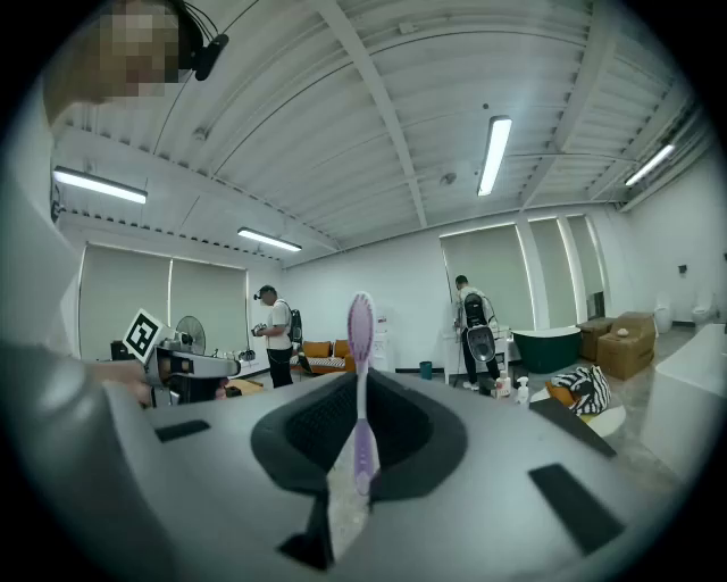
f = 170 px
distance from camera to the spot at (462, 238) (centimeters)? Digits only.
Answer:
286.4
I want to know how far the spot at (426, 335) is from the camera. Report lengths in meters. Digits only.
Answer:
2.946
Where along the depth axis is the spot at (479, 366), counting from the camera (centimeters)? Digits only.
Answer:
220.5
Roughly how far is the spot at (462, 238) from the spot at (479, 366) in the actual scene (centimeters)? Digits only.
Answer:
224.3
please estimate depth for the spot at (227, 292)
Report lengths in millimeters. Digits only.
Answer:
3217
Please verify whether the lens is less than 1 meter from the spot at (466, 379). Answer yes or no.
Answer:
No
